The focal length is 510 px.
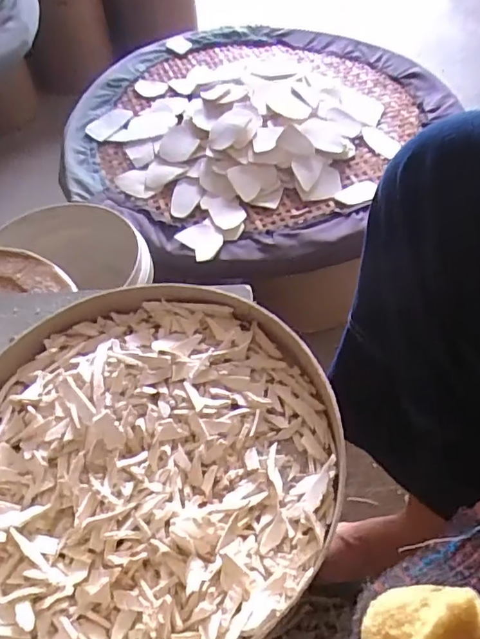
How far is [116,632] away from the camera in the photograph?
0.33 metres

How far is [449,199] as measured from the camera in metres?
0.35

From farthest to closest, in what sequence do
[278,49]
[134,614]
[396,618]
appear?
[278,49]
[134,614]
[396,618]

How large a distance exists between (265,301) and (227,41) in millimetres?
594

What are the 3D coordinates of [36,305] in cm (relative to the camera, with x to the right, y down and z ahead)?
(-20.6, -1.4, 51.4)

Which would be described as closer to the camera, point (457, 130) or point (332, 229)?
point (457, 130)

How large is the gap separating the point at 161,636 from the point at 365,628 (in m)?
0.14

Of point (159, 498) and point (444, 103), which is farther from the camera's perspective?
point (444, 103)

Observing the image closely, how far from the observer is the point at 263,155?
2.977 ft

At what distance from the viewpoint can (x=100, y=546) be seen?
0.35m

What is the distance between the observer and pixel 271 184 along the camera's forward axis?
36.22 inches

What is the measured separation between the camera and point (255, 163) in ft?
2.98

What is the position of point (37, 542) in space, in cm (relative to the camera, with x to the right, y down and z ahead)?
(-14.5, 16.0, 36.3)

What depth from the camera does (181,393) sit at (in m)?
0.41

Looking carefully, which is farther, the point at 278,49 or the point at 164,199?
the point at 278,49

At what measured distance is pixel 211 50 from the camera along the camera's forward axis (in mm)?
1101

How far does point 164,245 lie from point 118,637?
0.66m

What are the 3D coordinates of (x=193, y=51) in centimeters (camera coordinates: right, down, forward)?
(-10.2, -58.7, 110.6)

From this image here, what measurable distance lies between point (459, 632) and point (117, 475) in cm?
24.5

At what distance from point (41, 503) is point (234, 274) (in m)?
0.55

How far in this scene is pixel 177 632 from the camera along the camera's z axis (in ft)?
1.06

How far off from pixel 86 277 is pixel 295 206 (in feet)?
1.31

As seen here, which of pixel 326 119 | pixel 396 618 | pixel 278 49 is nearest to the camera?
pixel 396 618
